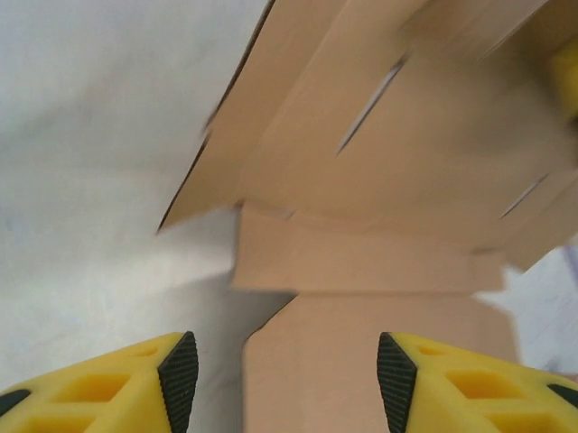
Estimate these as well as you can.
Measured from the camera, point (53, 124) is 21 centimeters away.
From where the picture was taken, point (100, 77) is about 23 centimeters away.
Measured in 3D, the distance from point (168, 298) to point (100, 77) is 15 centimeters.
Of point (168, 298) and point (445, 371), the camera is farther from point (168, 298).
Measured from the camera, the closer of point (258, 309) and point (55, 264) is point (55, 264).
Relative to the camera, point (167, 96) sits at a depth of 25 centimeters.
